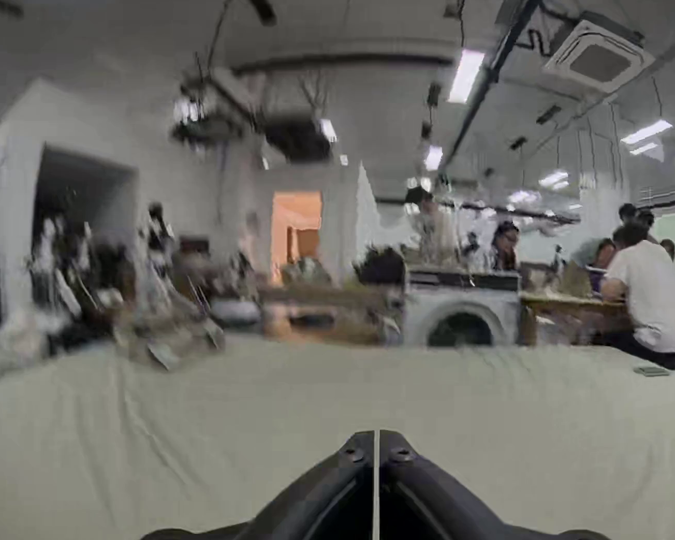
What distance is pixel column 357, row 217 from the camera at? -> 6.41 m.
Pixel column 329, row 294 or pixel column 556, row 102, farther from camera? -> Pixel column 556, row 102.
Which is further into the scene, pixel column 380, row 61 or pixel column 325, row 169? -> Pixel column 325, row 169.
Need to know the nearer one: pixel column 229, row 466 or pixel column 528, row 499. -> Pixel column 528, row 499.
